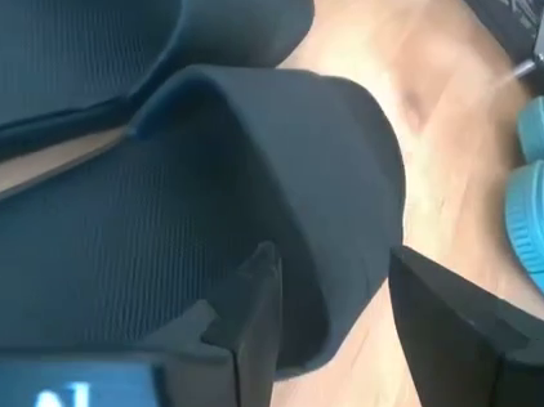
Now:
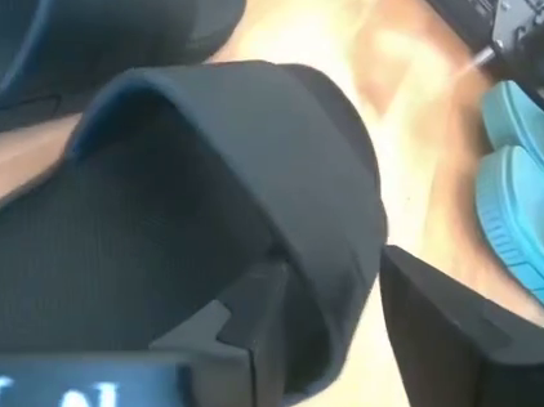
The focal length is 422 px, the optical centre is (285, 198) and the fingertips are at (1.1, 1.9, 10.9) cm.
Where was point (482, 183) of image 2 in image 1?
[512, 194]
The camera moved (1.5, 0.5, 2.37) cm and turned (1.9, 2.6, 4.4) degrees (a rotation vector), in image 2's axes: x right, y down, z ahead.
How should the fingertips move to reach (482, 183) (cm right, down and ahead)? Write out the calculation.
In image 1: (512, 194)
Lens distortion: small
Corrected for the turn = (512, 194) rotated by (-1.9, -2.6, -4.4) degrees = (487, 192)
Parallax in y = 192 - 183 = 9 px, too small to triangulate
Depth ≈ 26.2 cm
Right of the camera = (x - centre x) × depth / focal length = (482 - 285) × 26.2 / 422 = 12.2 cm
Down from the camera = (y - centre y) × depth / focal length = (183 - 198) × 26.2 / 422 = -0.9 cm
Offset = (right, down, depth) - fingertips = (12.2, -0.9, 26.2) - (1.1, 1.9, 10.9) = (11.1, -2.8, 15.3) cm
If I closed now, would that point be between the fingertips? no
